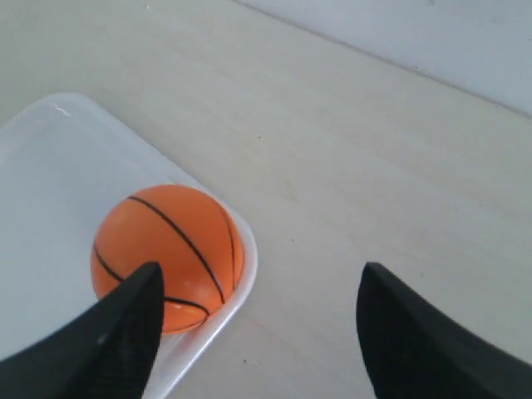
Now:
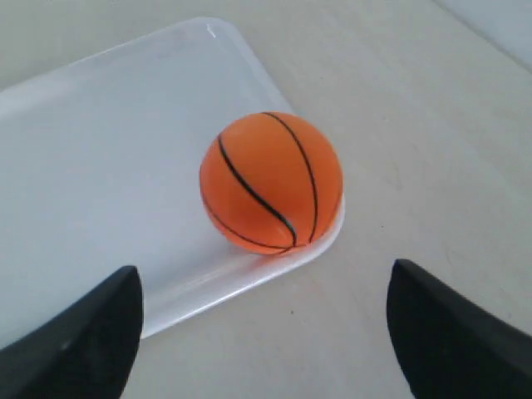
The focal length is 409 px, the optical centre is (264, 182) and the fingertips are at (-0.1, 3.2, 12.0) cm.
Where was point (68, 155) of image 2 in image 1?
out of view
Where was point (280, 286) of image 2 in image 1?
[225, 340]
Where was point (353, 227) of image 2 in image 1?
[269, 250]
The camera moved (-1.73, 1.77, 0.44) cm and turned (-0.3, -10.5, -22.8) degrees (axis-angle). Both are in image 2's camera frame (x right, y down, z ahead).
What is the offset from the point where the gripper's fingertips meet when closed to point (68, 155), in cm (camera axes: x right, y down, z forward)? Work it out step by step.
In image 1: out of view, so can't triangulate
Depth: about 23.6 cm
Right of the camera = (x - centre x) * depth / focal length = (68 - 264) * 23.6 / 409 = -11.3 cm
Down from the camera = (y - centre y) * depth / focal length = (155 - 182) * 23.6 / 409 = -1.6 cm
From the fingertips = (right, down, depth) - fingertips = (-11.3, -1.6, 23.6) - (-0.1, 3.2, 12.0) = (-11.2, -4.8, 11.6) cm
Would the fingertips close on that exact spot? no
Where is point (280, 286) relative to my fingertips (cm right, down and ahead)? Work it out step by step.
In image 1: (225, 340)
Lens distortion: small
With the camera's turn undone = (225, 340) rotated by (0.3, 10.5, 22.8) degrees = (241, 323)
Disparity in x = 241 - 280 = -39 px
Pixels from centre = 241 - 264 = -23 px
Depth = (focal length * move right - pixels from centre * move ahead) / disparity = (409 * (-1.73) - (-23) * 0.44) / (-39) = (-707.57 - (-10.12)) / (-39) = -697.45 / (-39) = 17.9 cm
Right of the camera = (x - centre x) * depth / focal length = (280 - 264) * 17.9 / 409 = 0.7 cm
Down from the camera = (y - centre y) * depth / focal length = (286 - 182) * 17.9 / 409 = 4.6 cm
From the fingertips = (right, down, depth) - fingertips = (0.7, 4.6, 17.9) - (-0.1, 3.2, 12.0) = (0.8, 1.4, 5.9) cm
Would the fingertips close on that exact spot? no
